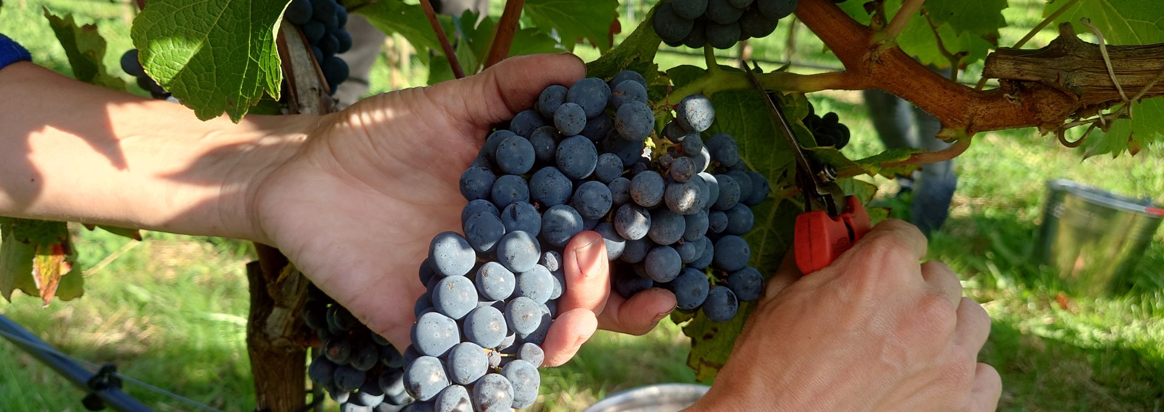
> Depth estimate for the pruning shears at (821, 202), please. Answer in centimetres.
Roughly 46.2 centimetres from the viewpoint.
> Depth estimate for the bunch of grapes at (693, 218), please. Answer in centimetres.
Roughly 41.0 centimetres from the viewpoint.
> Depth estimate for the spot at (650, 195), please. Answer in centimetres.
Roughly 39.0 centimetres from the viewpoint.
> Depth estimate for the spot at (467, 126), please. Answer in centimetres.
Roughly 46.8 centimetres from the viewpoint.
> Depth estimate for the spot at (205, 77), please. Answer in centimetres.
Roughly 43.8 centimetres from the viewpoint.
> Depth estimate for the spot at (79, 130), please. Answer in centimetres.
Roughly 51.8 centimetres from the viewpoint.
